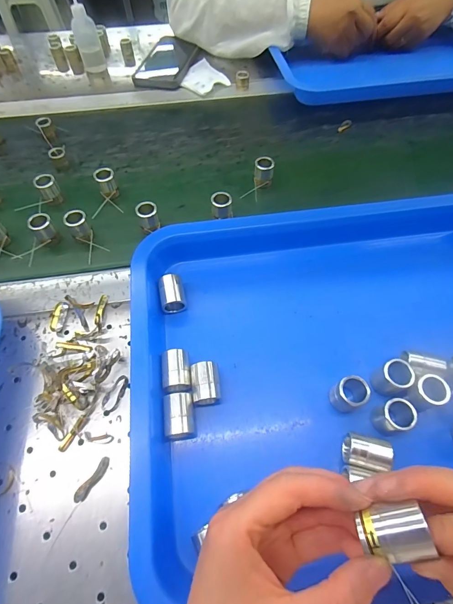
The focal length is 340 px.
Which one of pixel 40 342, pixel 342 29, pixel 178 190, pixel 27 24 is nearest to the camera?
pixel 40 342

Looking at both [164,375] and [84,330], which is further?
[84,330]

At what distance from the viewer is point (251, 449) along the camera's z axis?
0.879 ft

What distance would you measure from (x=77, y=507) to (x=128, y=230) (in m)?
0.270

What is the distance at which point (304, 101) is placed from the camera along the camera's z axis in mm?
512

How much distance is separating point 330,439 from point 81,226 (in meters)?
0.329

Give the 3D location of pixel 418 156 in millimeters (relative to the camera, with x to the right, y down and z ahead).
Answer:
(267, -203, 459)

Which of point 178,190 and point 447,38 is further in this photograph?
point 447,38

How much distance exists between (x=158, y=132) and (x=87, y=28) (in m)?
0.237

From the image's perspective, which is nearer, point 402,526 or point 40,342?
point 402,526

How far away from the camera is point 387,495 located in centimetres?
16.5

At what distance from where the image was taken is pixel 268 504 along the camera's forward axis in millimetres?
170

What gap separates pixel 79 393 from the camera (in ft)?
0.952

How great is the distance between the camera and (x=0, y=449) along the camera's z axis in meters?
0.277

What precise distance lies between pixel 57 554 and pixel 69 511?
0.025 m

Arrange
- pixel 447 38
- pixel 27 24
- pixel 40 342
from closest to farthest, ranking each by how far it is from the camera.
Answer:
pixel 40 342 < pixel 447 38 < pixel 27 24

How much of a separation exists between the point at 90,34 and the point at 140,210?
0.407 m

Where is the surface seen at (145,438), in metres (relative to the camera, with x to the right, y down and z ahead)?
(-0.057, 0.096, 0.242)

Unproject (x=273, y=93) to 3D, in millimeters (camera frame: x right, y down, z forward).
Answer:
(74, -330, 520)

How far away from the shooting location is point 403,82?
0.512m

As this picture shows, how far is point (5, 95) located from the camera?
0.542m

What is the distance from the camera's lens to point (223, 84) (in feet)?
1.751

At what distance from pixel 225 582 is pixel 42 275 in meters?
0.319
